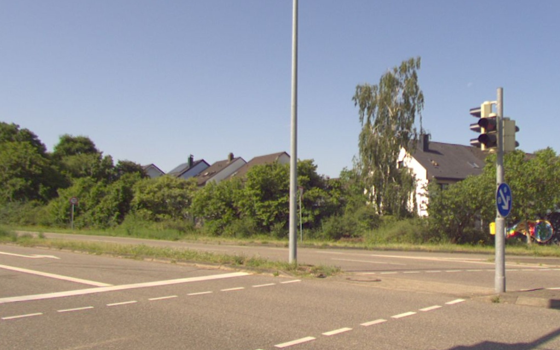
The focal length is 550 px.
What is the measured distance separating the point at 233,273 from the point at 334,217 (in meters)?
22.9

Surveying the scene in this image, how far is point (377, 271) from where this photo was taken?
13.6m

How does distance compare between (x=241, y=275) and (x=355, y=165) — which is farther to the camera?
(x=355, y=165)

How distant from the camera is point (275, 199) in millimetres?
34167

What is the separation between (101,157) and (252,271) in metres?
69.9

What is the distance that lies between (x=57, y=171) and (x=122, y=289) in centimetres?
6920

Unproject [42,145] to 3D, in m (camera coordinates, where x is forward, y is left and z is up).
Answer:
(76.03, 31.14, 3.68)

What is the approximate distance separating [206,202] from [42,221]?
78.0 feet

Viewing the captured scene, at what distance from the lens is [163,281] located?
11.2 m

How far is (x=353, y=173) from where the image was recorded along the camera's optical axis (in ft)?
122

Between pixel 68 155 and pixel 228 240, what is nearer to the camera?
pixel 228 240

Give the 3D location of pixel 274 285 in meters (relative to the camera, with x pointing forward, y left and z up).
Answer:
(10.33, 0.08, -2.04)

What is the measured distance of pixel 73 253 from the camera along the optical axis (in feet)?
61.3

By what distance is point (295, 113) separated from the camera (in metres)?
13.0

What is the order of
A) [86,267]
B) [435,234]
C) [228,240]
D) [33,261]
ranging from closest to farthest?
1. [86,267]
2. [33,261]
3. [435,234]
4. [228,240]

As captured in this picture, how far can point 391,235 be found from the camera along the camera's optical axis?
97.4 ft

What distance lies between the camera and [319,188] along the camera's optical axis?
36.5 meters

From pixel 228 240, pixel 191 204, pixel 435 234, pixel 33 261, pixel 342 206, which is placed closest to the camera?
pixel 33 261

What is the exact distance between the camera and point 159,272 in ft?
41.8

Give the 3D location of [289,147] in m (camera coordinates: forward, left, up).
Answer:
(12.91, -0.25, 0.62)

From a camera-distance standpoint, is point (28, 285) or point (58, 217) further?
point (58, 217)

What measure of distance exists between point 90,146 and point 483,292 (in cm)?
8021

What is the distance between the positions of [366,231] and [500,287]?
22.1 metres
